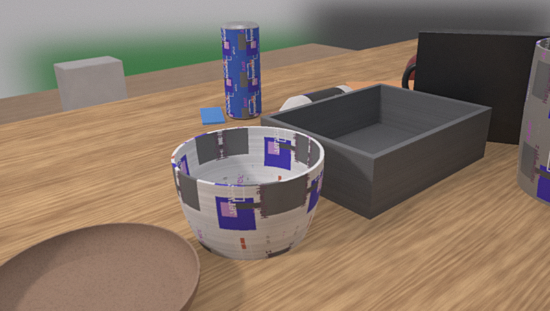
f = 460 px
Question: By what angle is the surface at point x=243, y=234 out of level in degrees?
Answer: 78°

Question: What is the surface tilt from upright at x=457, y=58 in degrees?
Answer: 0°

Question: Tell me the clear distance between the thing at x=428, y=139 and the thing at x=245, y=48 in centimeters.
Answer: 14 cm

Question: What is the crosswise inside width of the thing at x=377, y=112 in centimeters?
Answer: 14 cm

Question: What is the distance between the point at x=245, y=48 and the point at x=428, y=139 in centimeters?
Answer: 30 cm

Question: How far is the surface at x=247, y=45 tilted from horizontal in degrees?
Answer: 90°

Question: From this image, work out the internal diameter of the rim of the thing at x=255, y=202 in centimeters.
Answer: 12 cm

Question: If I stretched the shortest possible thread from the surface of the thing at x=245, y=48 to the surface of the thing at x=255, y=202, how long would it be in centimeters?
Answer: 23 cm

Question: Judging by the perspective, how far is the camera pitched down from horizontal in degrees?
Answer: 23°

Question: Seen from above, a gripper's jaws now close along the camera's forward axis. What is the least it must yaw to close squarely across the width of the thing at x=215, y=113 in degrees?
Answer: 78°

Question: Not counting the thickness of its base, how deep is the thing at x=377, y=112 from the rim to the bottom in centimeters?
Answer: 5 cm

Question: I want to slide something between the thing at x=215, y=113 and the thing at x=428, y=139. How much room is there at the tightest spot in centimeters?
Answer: 15 cm

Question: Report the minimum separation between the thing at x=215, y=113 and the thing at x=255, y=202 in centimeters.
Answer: 23 cm

